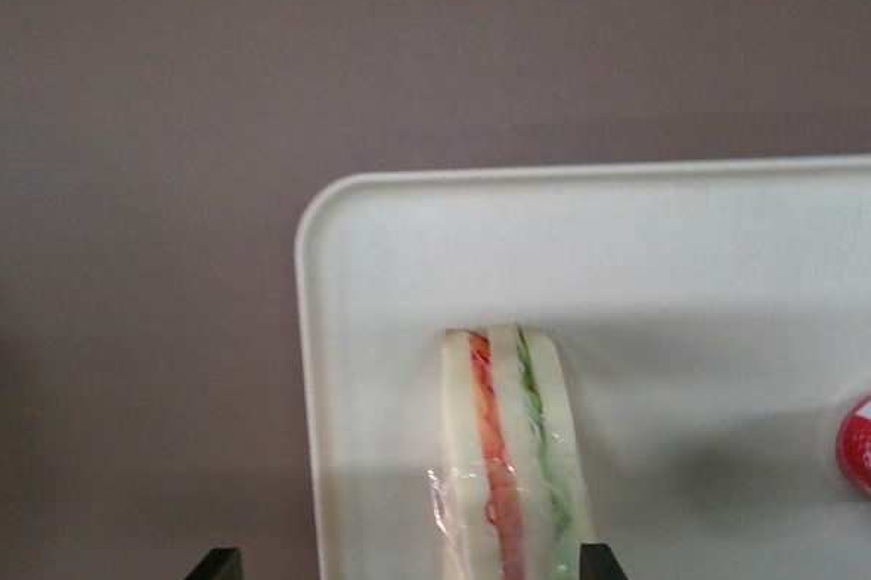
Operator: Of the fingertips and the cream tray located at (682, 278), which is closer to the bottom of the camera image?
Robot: the fingertips
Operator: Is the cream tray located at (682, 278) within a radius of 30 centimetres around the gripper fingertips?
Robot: yes
